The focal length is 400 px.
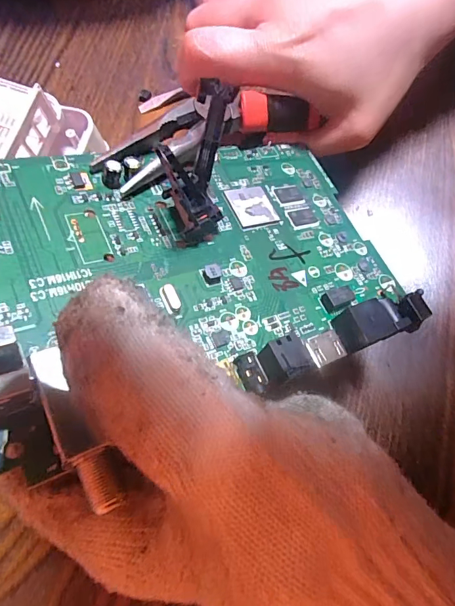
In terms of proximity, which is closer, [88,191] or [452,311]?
[88,191]

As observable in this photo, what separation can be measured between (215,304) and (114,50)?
238 mm

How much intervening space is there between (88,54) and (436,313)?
0.284 metres

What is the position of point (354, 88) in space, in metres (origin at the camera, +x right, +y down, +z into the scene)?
(0.060, -0.098, 0.178)

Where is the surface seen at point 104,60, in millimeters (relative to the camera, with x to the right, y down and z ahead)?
(-81, -166, 285)

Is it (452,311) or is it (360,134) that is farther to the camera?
(452,311)

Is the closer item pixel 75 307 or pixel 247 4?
pixel 75 307

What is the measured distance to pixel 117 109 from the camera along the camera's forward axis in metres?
0.272

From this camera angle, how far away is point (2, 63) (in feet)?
0.957

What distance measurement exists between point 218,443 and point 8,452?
0.172ft

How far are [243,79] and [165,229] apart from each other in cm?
7.9

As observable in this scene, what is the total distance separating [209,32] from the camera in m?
0.169

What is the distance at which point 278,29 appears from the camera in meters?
0.168

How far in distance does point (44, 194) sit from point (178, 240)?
4.7cm

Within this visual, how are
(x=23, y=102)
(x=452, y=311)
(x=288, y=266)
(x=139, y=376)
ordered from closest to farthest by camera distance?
(x=139, y=376) → (x=288, y=266) → (x=452, y=311) → (x=23, y=102)

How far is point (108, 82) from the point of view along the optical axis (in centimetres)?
27.9

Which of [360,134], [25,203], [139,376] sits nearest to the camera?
[139,376]

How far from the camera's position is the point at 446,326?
209mm

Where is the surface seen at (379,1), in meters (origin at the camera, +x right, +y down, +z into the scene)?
(0.067, -0.129, 0.167)

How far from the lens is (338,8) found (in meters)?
0.166

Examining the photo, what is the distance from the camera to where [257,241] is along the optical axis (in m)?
0.162

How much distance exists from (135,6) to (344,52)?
201 millimetres

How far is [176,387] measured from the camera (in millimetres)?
94
